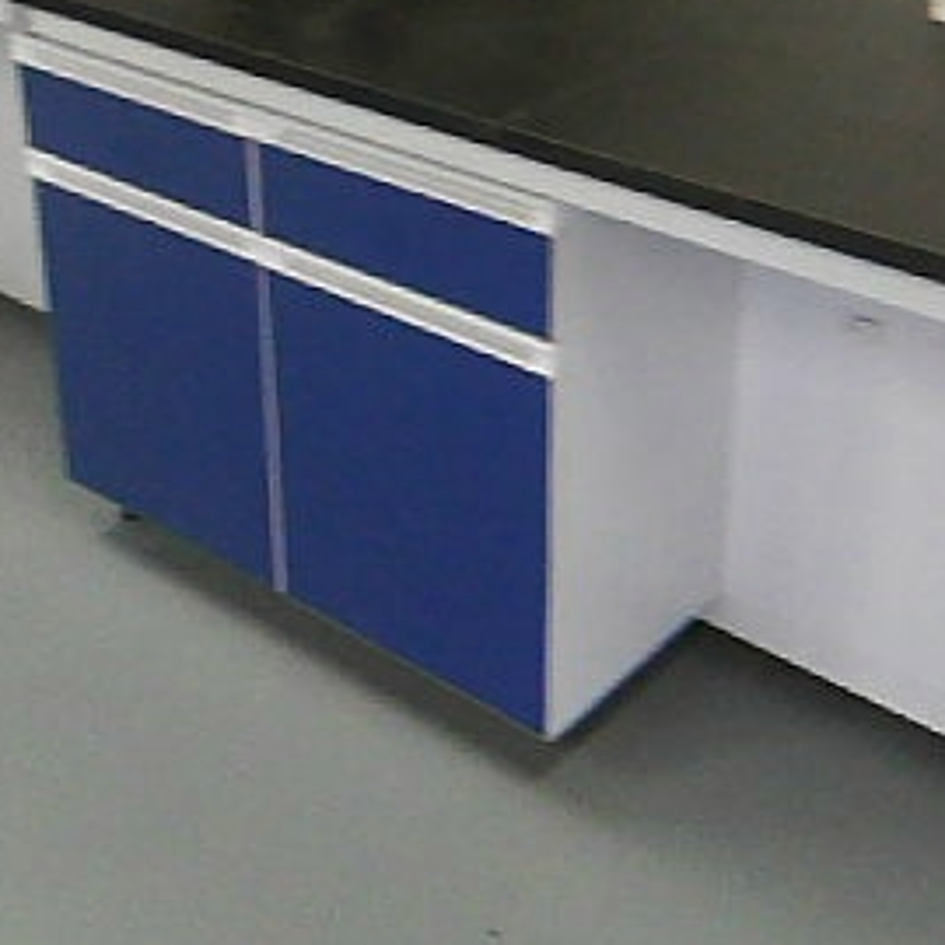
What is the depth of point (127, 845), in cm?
178.6
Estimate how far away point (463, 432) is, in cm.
172.4
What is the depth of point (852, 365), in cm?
180.0
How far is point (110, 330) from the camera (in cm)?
206.4
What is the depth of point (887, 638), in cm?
190.0
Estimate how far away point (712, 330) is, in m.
1.851
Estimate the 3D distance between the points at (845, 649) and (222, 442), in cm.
75.3
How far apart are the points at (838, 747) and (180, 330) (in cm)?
88.9
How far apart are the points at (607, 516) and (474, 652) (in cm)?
21.0
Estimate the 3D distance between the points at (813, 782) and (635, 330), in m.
0.572
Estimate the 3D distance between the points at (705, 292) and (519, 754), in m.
0.548
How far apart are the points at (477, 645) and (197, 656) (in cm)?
42.9
